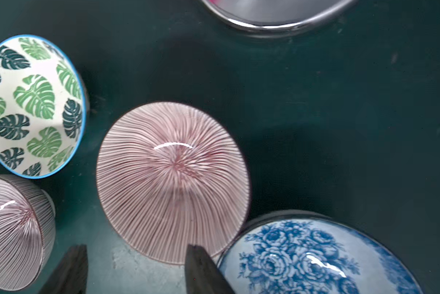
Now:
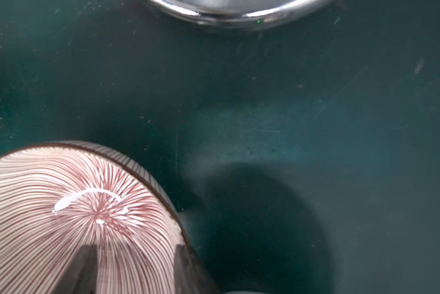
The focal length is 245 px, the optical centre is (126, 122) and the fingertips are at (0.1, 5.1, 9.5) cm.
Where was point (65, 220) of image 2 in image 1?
[152, 170]
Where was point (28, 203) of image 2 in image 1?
[130, 155]
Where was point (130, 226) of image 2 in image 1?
[199, 170]
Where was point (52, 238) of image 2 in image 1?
[144, 182]
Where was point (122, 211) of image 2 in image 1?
[193, 160]
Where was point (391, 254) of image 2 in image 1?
[394, 190]
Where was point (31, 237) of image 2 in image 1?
[130, 180]
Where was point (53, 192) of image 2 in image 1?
[145, 149]
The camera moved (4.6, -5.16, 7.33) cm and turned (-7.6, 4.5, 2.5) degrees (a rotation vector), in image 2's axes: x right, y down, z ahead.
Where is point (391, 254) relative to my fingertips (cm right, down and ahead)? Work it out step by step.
Match in image 1: (394, 190)
Lens distortion: small
Corrected for the turn = (394, 190) rotated by (7.6, -4.5, -2.5) degrees = (351, 142)
Disparity in y = 142 - 254 = -112 px
Pixels from centre = 142 - 122 = 20 px
Depth = (focal length * move down - pixels from centre * move ahead) / disparity = (245 * (-5.16) - 20 * 7.33) / (-112) = (-1264.2 - 146.6) / (-112) = -1410.8 / (-112) = 12.6 cm
Right of the camera ≈ 13.7 cm
Down from the camera ≈ 6.3 cm
From the fingertips = (right, down, depth) - fingertips = (13.7, 6.3, 12.6) - (0.1, 5.1, 9.5) = (13.6, 1.2, 3.1) cm
Between the fingers? no
